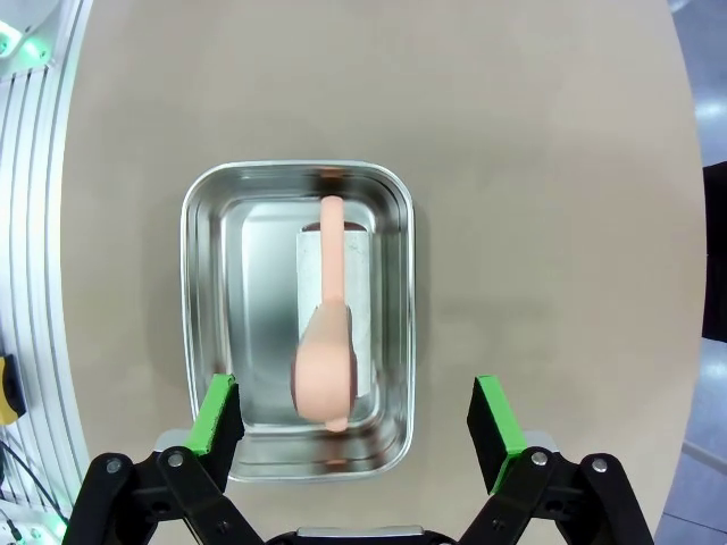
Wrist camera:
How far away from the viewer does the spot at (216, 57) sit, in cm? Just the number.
25.3
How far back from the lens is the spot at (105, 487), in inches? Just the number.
2.9
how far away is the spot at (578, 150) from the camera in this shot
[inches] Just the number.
11.7
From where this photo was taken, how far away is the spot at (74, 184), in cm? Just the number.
24.4
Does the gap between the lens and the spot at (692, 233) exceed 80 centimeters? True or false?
false
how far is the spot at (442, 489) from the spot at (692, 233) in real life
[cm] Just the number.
34.7
